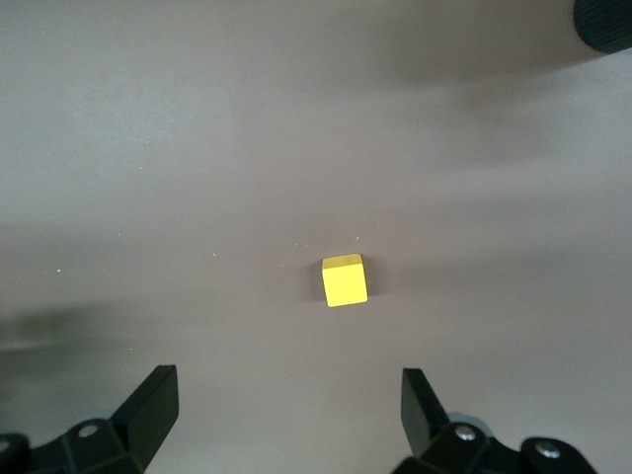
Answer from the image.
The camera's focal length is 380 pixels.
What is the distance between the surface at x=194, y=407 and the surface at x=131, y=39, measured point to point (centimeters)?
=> It's about 50.1 centimeters.
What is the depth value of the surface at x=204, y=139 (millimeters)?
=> 472 millimeters or so.
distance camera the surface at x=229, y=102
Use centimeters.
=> 46.1 centimeters or so.
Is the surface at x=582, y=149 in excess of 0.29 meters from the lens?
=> Yes.
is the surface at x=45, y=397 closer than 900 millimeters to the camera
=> Yes.
